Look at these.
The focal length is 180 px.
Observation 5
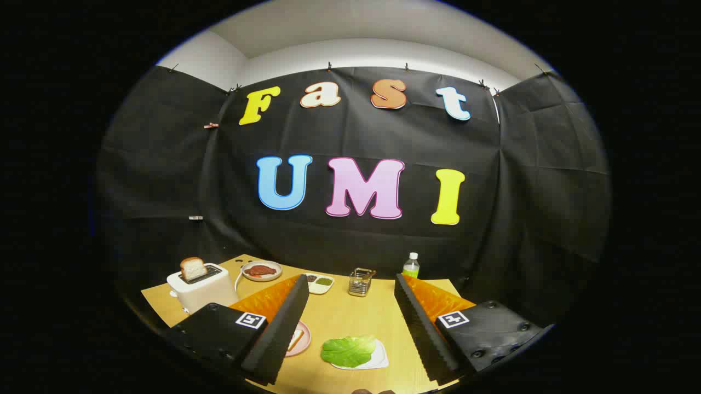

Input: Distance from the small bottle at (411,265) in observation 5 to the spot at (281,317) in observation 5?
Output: 0.618 metres
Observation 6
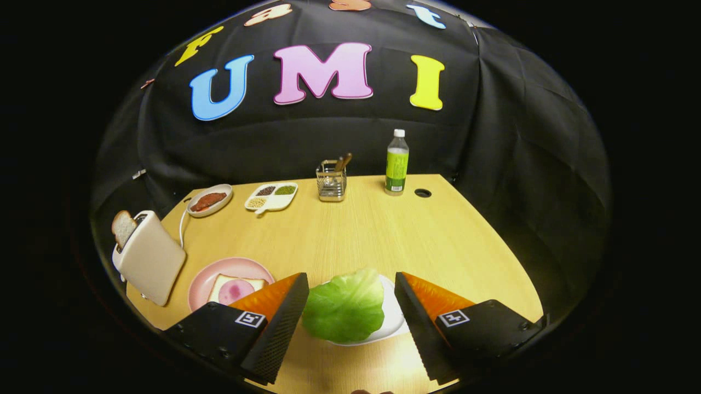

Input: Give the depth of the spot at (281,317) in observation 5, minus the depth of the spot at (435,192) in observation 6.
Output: -0.468 metres
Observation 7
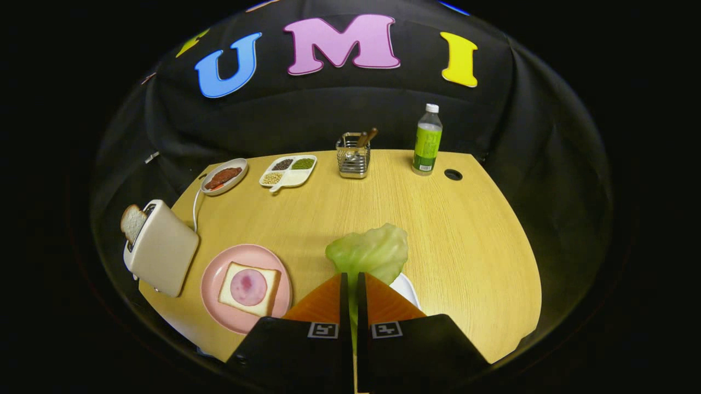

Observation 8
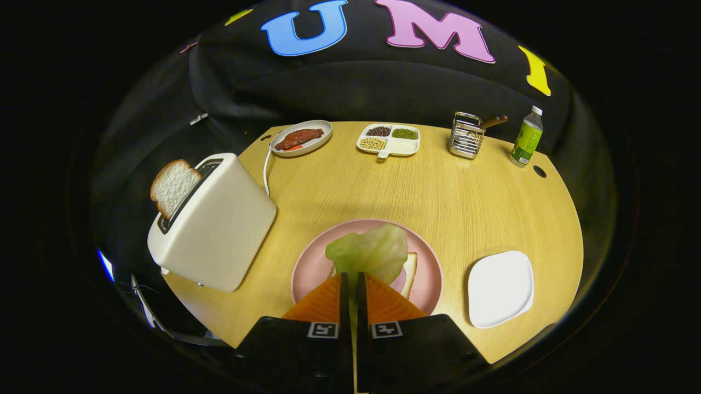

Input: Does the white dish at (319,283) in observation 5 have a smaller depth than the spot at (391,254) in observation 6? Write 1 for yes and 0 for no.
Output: 0
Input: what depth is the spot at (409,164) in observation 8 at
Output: 0.395 metres
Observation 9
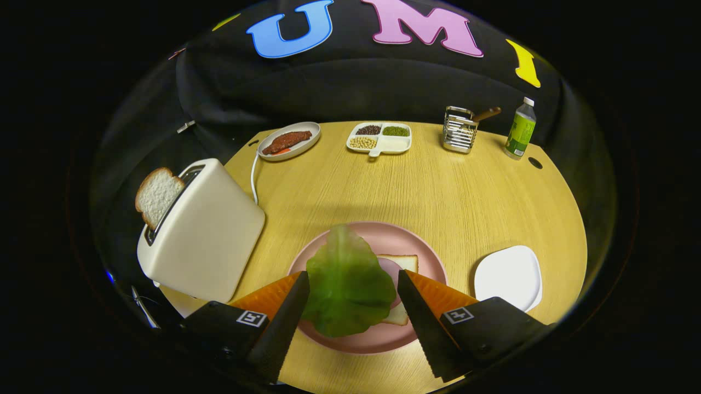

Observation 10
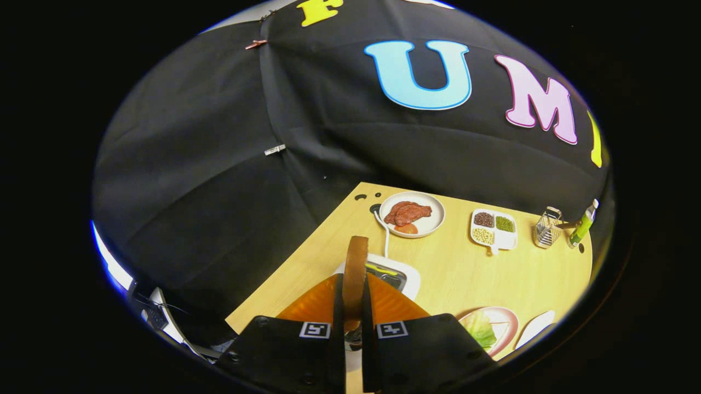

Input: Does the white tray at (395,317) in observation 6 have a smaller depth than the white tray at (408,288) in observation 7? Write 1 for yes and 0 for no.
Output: 1
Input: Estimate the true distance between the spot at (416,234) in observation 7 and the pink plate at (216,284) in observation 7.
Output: 0.411 metres
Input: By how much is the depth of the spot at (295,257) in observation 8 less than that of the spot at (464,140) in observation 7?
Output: 0.358 metres
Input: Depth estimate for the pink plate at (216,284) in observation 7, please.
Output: 0.232 metres
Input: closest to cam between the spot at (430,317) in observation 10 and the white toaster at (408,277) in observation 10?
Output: the spot at (430,317) in observation 10
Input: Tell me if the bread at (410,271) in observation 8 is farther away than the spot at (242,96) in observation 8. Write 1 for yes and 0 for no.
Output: 0
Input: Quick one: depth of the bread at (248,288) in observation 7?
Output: 0.227 metres
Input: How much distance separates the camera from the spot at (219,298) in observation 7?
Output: 0.210 metres
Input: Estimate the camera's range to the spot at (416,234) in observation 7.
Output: 0.325 metres
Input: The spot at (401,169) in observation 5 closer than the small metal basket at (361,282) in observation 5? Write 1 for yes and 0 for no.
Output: 0
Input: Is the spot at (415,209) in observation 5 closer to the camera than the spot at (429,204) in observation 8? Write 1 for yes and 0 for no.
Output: 0
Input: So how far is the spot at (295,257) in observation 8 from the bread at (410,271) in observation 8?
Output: 0.183 metres
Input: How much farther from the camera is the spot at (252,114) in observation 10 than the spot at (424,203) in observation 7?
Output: 0.163 metres
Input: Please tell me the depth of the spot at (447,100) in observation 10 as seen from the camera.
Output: 0.411 metres
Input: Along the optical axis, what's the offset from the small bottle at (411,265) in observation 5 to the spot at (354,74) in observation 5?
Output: 0.209 metres
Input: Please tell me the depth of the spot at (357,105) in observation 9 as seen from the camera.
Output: 0.543 metres
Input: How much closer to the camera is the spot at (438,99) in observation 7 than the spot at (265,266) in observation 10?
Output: 0.228 metres
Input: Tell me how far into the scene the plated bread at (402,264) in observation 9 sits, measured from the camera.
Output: 0.206 metres
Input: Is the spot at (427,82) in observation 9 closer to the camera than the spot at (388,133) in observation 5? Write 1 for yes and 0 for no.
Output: 1
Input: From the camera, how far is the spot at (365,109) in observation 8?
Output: 0.569 metres
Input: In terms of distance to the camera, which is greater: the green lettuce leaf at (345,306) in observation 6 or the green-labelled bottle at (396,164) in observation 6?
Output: the green-labelled bottle
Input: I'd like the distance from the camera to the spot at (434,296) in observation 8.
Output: 0.186 metres
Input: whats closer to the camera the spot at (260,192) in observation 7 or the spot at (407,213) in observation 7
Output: the spot at (407,213) in observation 7
